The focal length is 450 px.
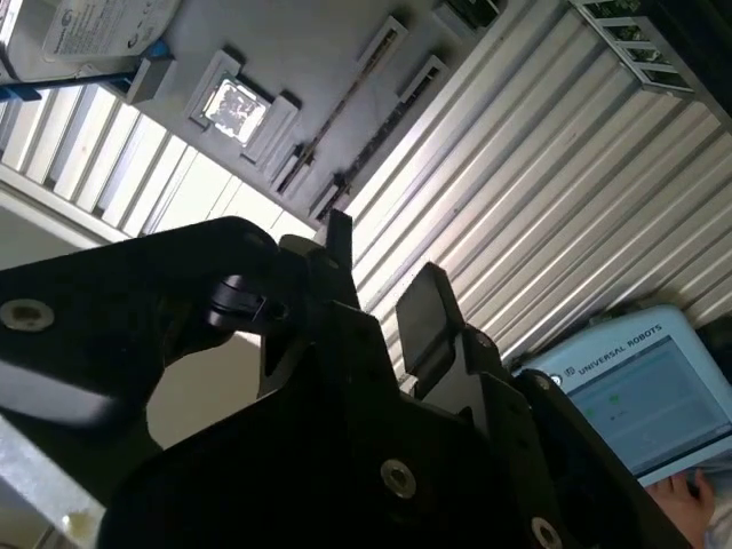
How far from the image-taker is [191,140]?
334 mm

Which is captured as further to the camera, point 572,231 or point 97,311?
point 572,231

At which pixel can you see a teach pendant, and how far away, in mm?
[639, 390], 426 mm

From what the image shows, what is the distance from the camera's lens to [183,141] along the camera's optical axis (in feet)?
1.11

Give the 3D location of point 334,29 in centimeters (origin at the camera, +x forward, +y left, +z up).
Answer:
(30.0, 2.0, 16.4)

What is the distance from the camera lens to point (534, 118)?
0.34 m

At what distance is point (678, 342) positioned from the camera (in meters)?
0.40

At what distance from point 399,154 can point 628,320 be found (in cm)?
24.6

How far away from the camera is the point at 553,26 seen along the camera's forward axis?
0.31 m

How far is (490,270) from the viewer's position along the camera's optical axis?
1.311ft

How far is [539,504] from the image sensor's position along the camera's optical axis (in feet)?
0.23

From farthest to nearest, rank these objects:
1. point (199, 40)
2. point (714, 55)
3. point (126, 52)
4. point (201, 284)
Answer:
point (199, 40), point (126, 52), point (714, 55), point (201, 284)

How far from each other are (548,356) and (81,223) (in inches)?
16.68

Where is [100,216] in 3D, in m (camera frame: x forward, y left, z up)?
(0.373, 0.220, 0.047)

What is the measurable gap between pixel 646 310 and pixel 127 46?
43.7 centimetres

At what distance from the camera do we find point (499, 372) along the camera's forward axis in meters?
0.11

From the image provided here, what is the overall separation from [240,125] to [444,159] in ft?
0.51

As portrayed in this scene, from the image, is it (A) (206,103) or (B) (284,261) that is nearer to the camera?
(B) (284,261)
